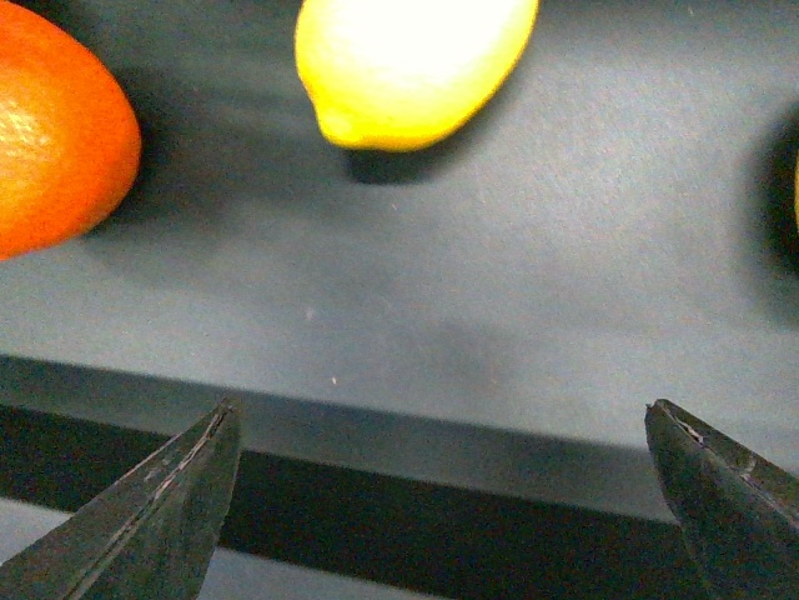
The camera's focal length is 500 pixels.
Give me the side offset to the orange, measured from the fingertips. 11.9 centimetres left, approximately.
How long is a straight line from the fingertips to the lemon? It's 10.2 centimetres.
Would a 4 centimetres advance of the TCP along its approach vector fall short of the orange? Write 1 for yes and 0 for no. 1
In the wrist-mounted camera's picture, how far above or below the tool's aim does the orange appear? Go 4.1 centimetres up.
